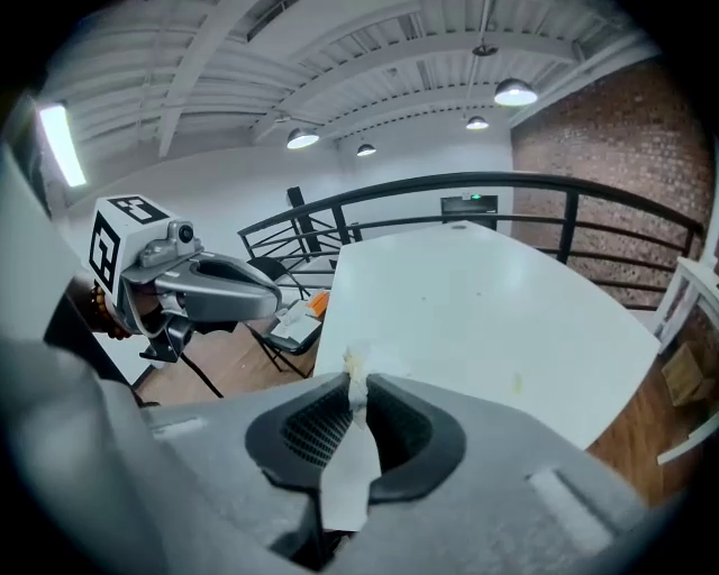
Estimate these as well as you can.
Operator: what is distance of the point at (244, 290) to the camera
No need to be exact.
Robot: 0.12 m
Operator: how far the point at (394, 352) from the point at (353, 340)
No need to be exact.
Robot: 0.07 m
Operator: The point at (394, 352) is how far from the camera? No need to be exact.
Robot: 0.24 m
